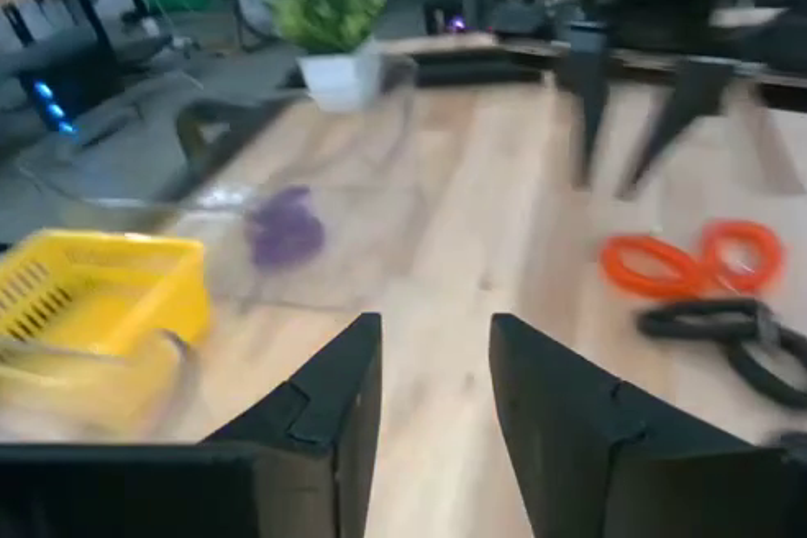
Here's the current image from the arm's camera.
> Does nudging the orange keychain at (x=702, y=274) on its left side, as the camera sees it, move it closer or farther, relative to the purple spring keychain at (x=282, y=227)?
Farther.
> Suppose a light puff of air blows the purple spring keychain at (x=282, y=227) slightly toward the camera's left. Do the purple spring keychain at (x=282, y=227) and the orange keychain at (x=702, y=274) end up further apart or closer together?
Further apart.
